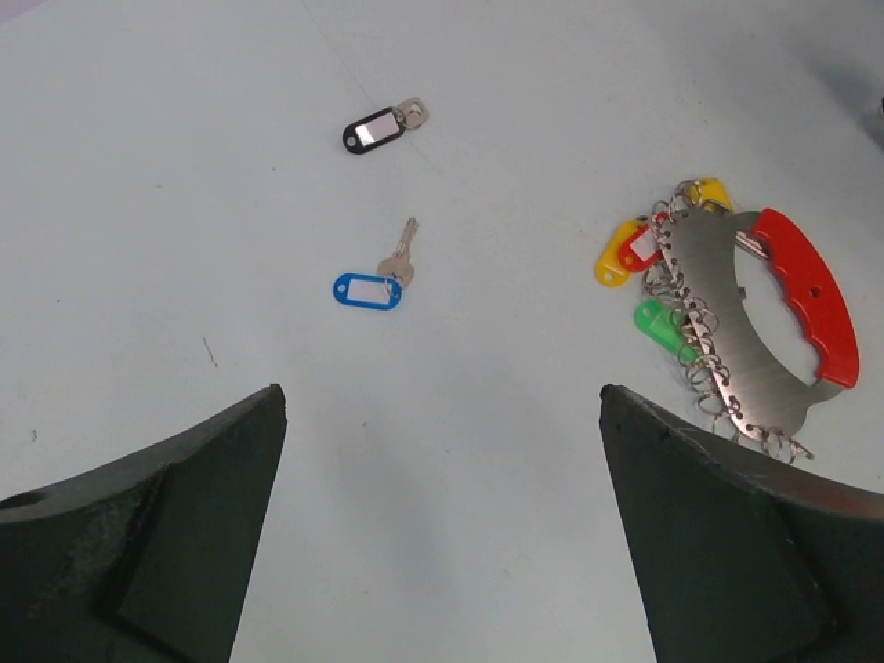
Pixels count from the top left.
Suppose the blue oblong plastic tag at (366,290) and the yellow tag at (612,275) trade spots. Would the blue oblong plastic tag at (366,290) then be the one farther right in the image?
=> Yes.
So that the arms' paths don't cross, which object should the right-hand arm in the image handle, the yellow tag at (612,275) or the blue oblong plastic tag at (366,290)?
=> The yellow tag.
